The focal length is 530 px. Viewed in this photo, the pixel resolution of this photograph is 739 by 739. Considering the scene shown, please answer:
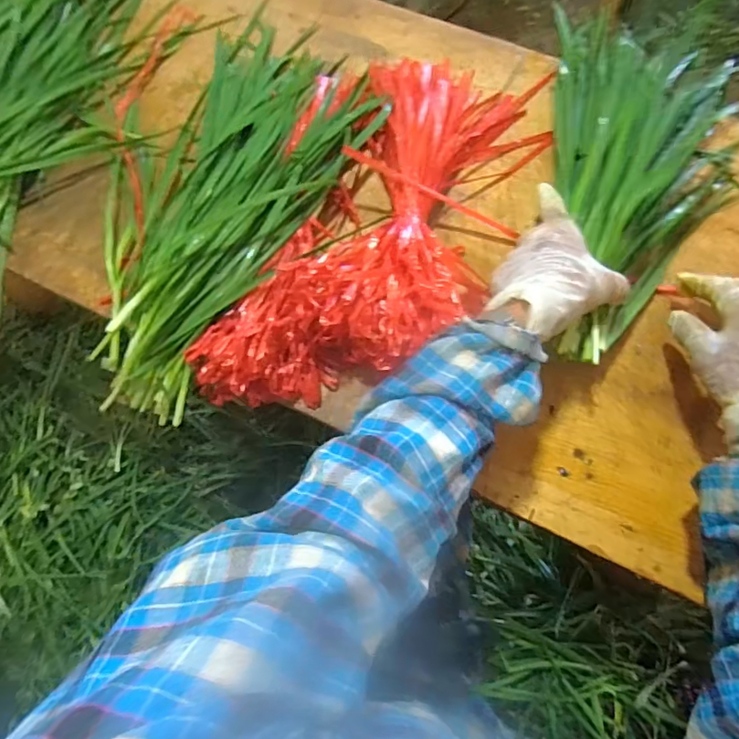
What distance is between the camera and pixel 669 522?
16.23 inches

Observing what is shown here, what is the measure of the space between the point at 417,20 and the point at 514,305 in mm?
438

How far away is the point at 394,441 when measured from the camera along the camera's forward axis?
29.7cm

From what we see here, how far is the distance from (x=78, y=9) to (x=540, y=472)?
2.284ft

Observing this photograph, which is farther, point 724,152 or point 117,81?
point 117,81

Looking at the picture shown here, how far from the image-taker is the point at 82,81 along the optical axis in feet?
1.949

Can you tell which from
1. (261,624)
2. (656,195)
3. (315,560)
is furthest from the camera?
(656,195)

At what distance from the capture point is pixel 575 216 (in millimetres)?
431

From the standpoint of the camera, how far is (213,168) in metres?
0.520

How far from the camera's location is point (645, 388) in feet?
1.483

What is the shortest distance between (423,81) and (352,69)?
3.31 inches

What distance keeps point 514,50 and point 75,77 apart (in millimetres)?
468

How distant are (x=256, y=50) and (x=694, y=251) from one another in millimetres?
497

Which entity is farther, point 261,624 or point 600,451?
point 600,451

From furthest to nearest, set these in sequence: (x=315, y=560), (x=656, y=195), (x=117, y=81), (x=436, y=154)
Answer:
1. (x=117, y=81)
2. (x=436, y=154)
3. (x=656, y=195)
4. (x=315, y=560)

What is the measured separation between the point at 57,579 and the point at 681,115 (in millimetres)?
974

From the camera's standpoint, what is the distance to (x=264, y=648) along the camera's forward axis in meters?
0.199

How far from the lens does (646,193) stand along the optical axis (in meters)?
0.419

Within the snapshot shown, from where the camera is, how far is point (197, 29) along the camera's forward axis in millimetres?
628

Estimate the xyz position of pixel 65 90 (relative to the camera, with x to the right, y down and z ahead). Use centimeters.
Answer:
(-31.2, -28.7, 58.5)

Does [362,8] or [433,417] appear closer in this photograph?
[433,417]

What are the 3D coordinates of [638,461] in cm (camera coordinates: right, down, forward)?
(22.6, 7.7, 43.0)

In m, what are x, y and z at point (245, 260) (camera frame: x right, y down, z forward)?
(-0.105, -0.093, 0.472)
